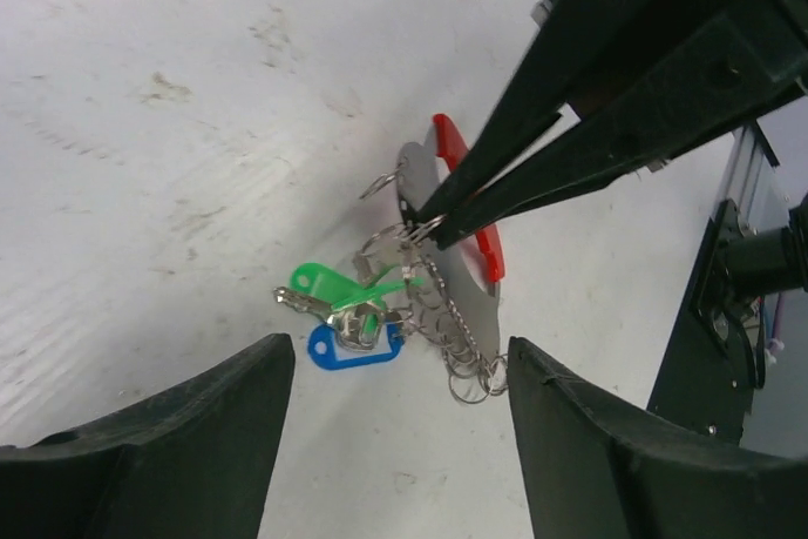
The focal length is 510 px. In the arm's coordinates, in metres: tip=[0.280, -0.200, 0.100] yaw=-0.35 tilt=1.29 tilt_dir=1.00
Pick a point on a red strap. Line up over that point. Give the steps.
Red strap: pixel (450, 147)
Where the gripper would land: (279, 380)
Offset right in the image ≈ 0.088 m
Offset up in the image ≈ 0.145 m
Image right, in the arm's axes = (cos(yaw), sin(yaw)) = (cos(-0.35), sin(-0.35)) = (0.939, -0.343)
Image up, in the arm's axes = (-sin(yaw), cos(yaw)) = (0.343, 0.939)
Move = offset right × image right + offset up × image up = 0.088 × (0.939, -0.343) + 0.145 × (0.343, 0.939) = (0.132, 0.106) m
Goal = tip + move = (0.280, -0.200) + (0.132, 0.106) = (0.412, -0.094) m
Distance to move = √(0.132² + 0.106²) = 0.169 m
Lined up before the move (within 0.02 m)? 0.169 ≥ 0.02, so no
